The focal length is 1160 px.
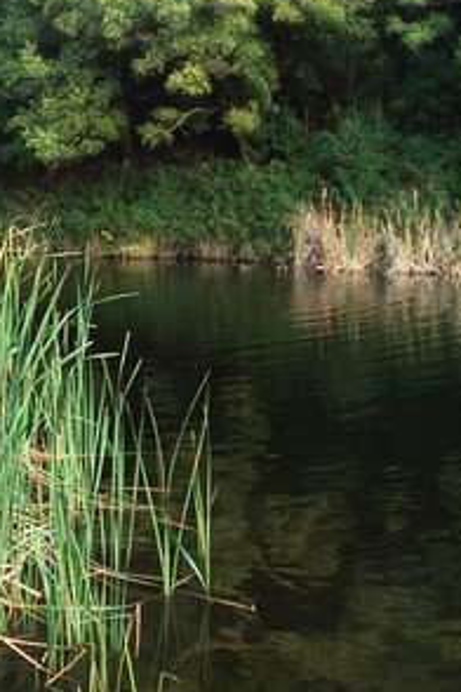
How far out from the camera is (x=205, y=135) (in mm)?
26589

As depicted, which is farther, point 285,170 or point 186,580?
point 285,170

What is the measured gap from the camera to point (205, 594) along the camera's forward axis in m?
4.52

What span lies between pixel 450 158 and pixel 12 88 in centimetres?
982

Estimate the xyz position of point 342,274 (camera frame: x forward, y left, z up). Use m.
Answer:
(18.20, -1.71, 1.09)

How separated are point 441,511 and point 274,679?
2.10 meters

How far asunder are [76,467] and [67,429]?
211 mm

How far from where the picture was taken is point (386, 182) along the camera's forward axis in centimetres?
2263

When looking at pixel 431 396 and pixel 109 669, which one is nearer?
pixel 109 669

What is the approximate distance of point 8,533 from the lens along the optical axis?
3572 mm

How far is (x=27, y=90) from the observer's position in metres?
25.2

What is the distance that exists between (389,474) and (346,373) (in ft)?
10.5

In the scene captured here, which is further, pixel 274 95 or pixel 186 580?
pixel 274 95

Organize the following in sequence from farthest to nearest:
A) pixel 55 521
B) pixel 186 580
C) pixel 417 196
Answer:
pixel 417 196, pixel 186 580, pixel 55 521

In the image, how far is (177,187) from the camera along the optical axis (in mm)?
25234

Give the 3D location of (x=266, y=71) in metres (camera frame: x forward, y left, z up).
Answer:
(23.72, -0.70, 5.43)

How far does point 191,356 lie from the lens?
1081 centimetres

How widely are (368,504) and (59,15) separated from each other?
20642 millimetres

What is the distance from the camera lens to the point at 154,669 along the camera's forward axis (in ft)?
12.6

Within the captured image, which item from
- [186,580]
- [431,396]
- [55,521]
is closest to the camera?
[55,521]

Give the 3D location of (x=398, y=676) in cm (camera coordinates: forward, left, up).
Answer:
(371, -54, -106)

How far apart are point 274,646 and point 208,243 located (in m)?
19.2

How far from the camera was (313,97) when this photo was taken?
85.6 ft
